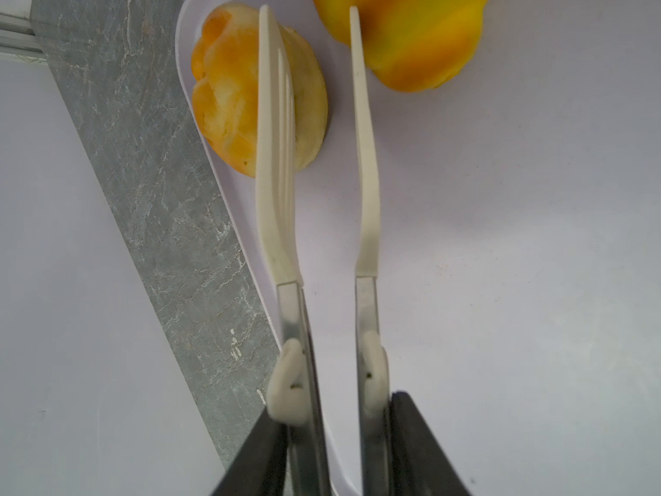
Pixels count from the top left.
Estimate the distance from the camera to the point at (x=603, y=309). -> Its depth is about 11.8 cm.
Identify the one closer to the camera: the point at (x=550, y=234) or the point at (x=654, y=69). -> Looks like the point at (x=654, y=69).
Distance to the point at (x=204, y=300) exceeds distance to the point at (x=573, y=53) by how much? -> 20.6 cm behind.
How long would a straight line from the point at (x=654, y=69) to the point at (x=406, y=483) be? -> I'd say 14.0 cm.
